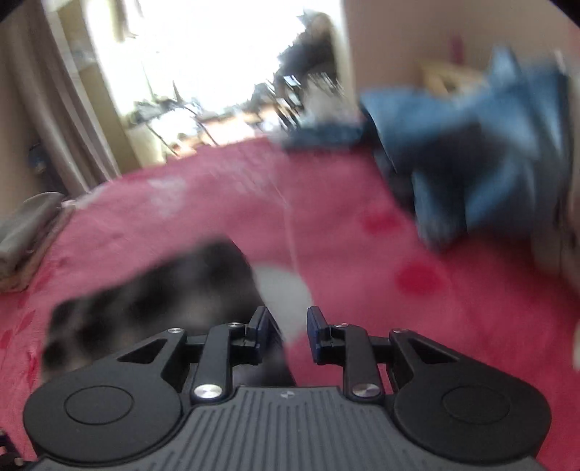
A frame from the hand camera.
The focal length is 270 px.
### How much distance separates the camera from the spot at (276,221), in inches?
10.9 inches.

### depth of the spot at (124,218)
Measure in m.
0.348 meters.

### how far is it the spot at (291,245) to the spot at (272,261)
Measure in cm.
2.6 centimeters.

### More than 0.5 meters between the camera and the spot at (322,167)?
No.

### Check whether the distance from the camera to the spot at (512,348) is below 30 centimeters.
Yes.

